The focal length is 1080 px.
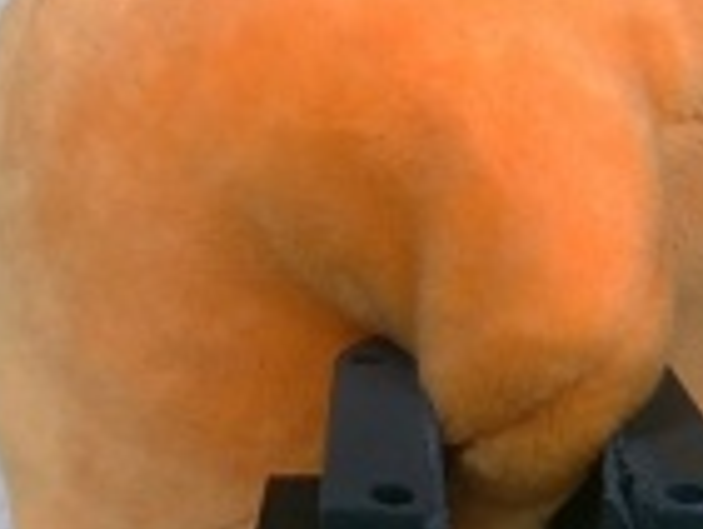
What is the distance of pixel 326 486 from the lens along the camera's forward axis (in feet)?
0.250

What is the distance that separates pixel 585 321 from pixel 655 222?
1.0 cm

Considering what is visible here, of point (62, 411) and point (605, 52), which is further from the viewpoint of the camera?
point (62, 411)

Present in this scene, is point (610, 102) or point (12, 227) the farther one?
point (12, 227)

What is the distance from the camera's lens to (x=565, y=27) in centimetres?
8.7

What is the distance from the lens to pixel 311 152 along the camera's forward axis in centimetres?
9.1

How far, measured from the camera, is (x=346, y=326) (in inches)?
3.92

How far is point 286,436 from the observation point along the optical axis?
10.6 cm

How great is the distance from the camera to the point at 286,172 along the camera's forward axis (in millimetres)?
92

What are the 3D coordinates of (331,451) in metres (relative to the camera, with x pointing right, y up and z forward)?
(-0.001, -0.014, 0.080)

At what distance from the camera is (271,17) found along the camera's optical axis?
9.1cm

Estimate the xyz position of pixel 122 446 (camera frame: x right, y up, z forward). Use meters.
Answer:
(-0.024, -0.019, 0.115)

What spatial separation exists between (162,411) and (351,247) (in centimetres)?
3.0

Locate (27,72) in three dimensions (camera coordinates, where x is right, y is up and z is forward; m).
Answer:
(-0.030, 0.018, 0.104)

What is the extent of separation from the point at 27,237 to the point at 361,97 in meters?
0.041

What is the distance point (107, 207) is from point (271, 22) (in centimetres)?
2.4

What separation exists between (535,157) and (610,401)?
0.020 metres

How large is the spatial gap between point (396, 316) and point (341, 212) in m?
0.011

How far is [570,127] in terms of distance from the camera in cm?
8.4

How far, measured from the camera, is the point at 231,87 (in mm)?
93

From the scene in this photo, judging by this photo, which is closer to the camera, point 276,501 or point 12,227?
point 276,501
